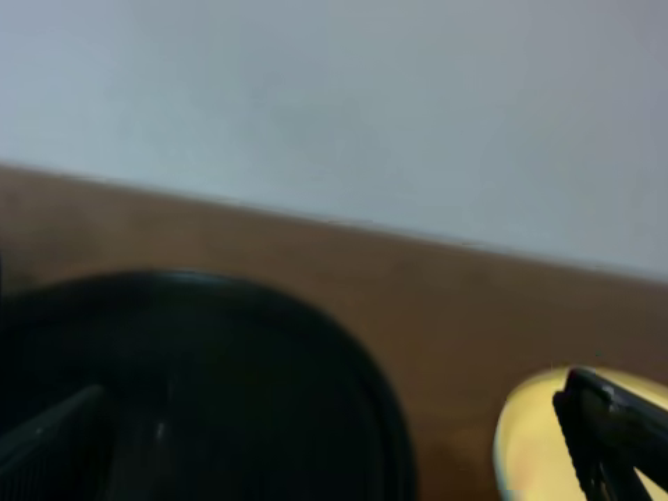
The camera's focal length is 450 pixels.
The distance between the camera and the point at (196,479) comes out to 27.4 centimeters.
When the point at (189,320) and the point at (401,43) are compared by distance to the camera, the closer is the point at (189,320).
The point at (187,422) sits 31.1 centimeters from the camera.
